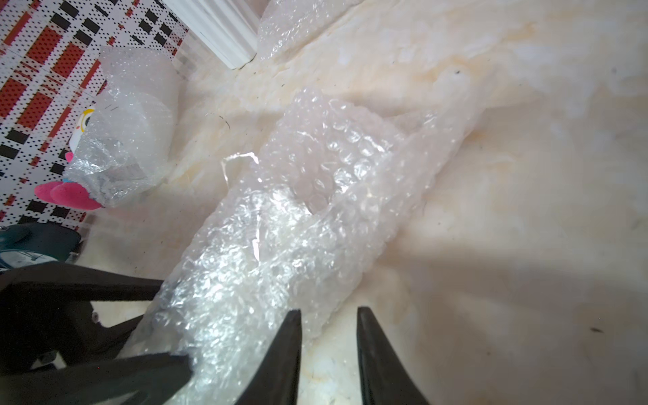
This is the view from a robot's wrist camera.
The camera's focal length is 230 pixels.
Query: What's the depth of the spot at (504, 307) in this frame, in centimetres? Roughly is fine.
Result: Maybe 10 cm.
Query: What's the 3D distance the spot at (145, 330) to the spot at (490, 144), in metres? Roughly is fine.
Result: Straight line: 0.21 m.
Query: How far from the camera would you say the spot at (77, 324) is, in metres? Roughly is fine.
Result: Around 0.13 m.
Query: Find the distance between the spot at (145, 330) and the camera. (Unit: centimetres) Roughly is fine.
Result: The camera is 12 cm from the spot at (145, 330).
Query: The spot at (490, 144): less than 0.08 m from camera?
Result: no
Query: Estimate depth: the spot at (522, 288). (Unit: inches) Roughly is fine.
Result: Around 4 in.
